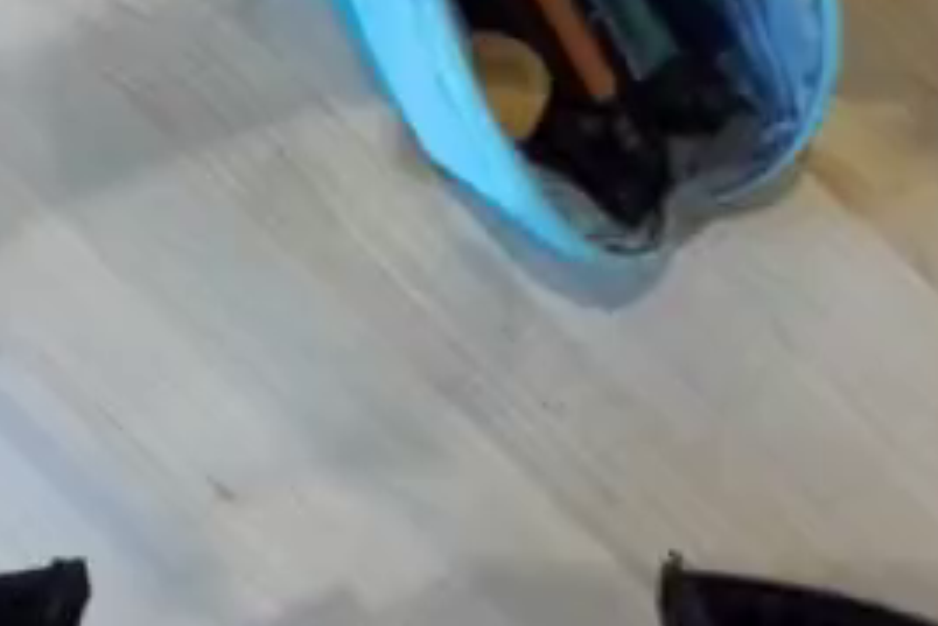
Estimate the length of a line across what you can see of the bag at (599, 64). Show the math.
Real size ≈ 13.5 cm
Edges: (372, 64), (834, 64)
Apparent size = 834 - 372 = 462 px
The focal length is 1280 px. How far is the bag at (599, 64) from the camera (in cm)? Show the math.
Depth = focal length * real size / apparent size = 1280 * 13.5 / 462 = 37.4 cm
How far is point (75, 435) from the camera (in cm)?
43.9
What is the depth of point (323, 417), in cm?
43.3
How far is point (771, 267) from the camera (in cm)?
42.3
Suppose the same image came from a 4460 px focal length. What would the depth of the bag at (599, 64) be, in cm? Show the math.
Depth = focal length * real size / apparent size = 4460 * 13.5 / 462 = 130.3 cm
